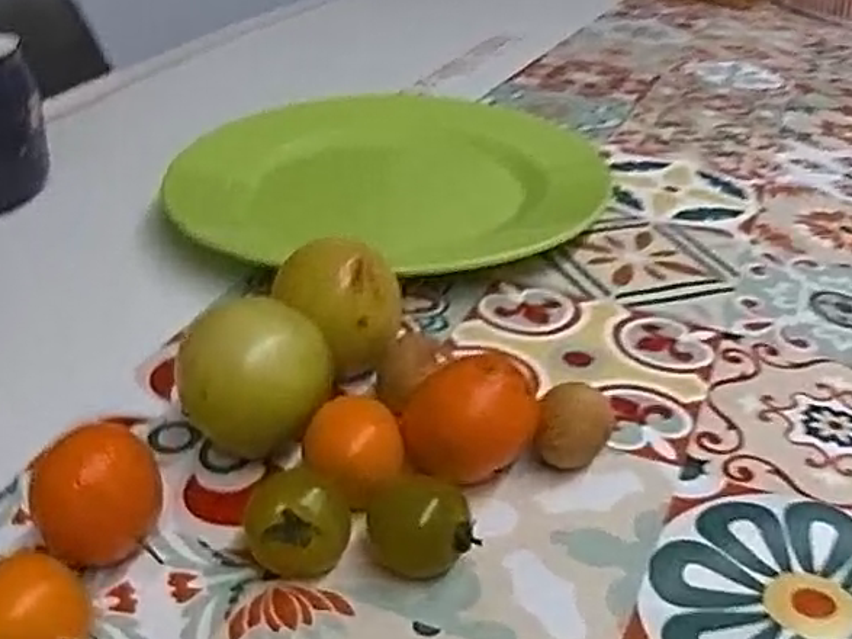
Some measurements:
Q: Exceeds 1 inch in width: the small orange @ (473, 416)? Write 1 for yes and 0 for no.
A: 1
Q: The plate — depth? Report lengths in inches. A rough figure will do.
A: 18
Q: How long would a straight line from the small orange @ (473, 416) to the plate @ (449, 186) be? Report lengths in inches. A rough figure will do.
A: 9
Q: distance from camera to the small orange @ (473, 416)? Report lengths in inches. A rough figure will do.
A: 10
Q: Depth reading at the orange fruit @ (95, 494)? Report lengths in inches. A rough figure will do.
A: 9
